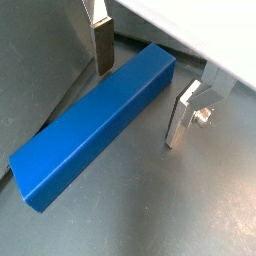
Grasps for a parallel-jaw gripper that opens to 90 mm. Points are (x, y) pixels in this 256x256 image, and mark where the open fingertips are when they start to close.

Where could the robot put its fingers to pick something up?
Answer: [[89, 86], [151, 134]]

